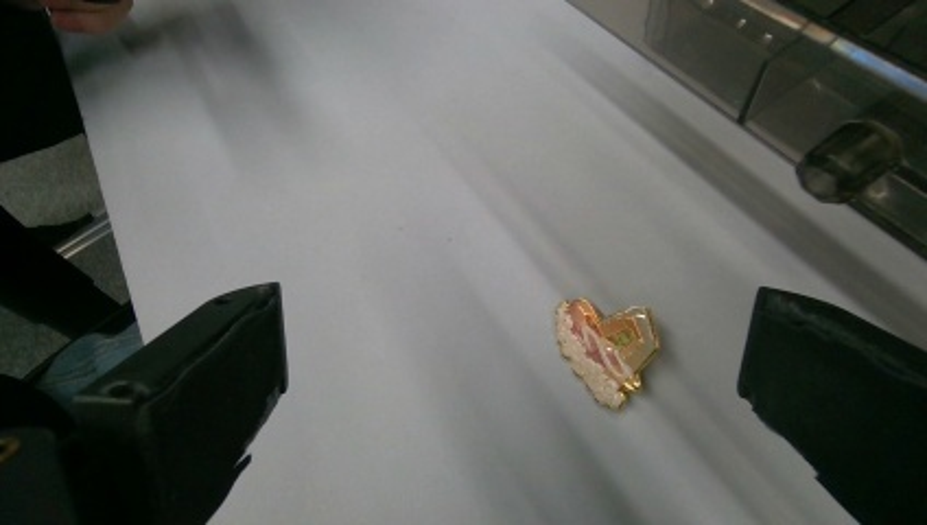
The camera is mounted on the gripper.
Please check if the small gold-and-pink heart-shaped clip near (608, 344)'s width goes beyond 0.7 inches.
yes
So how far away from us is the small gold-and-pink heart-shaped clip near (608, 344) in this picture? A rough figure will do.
roughly 15 centimetres
